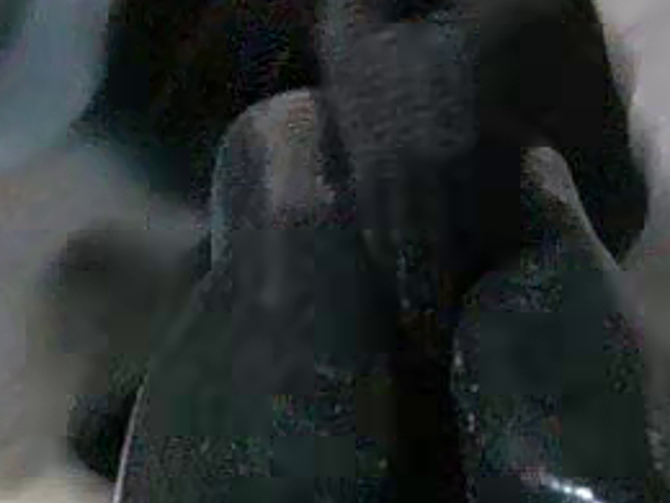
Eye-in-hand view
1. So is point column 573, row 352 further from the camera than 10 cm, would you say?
No.
